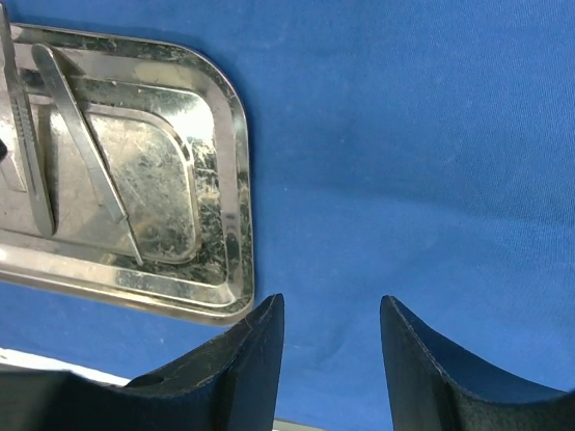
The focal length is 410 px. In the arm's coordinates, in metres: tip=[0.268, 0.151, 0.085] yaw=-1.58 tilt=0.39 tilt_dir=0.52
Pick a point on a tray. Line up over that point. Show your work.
Tray: pixel (164, 113)
Spot straight below the gripper: (360, 222)
Gap right in the picture ≈ -0.097 m
Gap up in the picture ≈ 0.050 m
Picture right, in the arm's axes = (cos(yaw), sin(yaw)) = (cos(-1.58), sin(-1.58)) = (-0.009, -1.000)
Picture up, in the arm's axes = (-sin(yaw), cos(yaw)) = (1.000, -0.009)
Move = gap right × picture right + gap up × picture up = -0.097 × (-0.009, -1.000) + 0.050 × (1.000, -0.009) = (0.051, 0.097) m
Target = tip + move = (0.268, 0.151) + (0.051, 0.097) = (0.319, 0.248) m
Distance to move = √(0.051² + 0.097²) = 0.110 m
Lined up already (within 0.02 m)? 0.110 ≥ 0.02, so no
